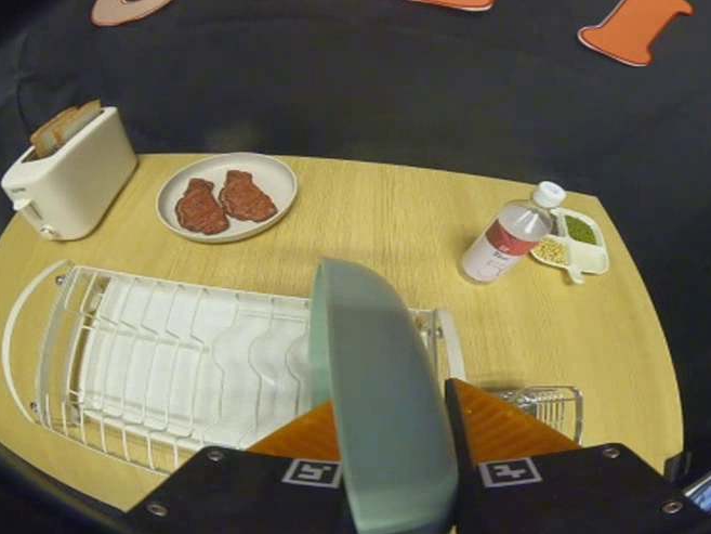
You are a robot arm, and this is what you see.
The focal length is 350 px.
Can you tell if the spot at x=235, y=151 is closer to the camera than the spot at x=179, y=90? Yes or no? -> No.
camera distance: the spot at x=609, y=223 less than the spot at x=234, y=458? Yes or no? -> No.
Work out how far the spot at x=308, y=151 is from the camera's viewpoint. Give it in centimetres. Reply in plain English. -> Roughly 56.9cm.
What's the z-distance of the spot at x=693, y=204 from the camera (centimetres)? Reply in plain English. -> Its depth is about 54.8cm.
